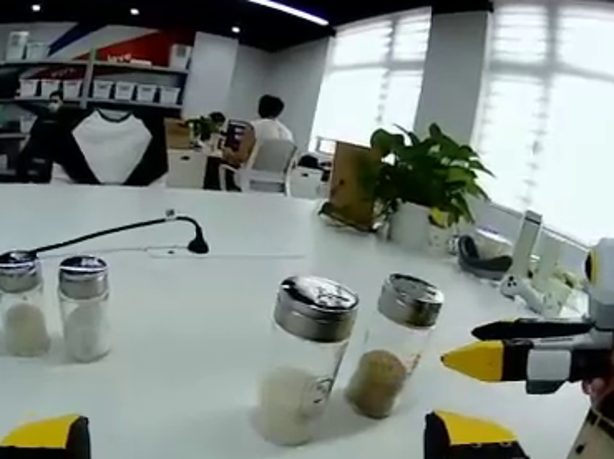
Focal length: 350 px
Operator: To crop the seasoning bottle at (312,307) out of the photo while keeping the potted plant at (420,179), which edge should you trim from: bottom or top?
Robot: Bottom.
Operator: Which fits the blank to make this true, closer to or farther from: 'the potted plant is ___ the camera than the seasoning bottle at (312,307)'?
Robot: Farther from.
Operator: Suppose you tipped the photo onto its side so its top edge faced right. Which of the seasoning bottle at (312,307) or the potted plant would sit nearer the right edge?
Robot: The potted plant.
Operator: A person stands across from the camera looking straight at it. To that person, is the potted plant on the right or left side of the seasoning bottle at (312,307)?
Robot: Left.
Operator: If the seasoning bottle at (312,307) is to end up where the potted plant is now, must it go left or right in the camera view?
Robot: Right.
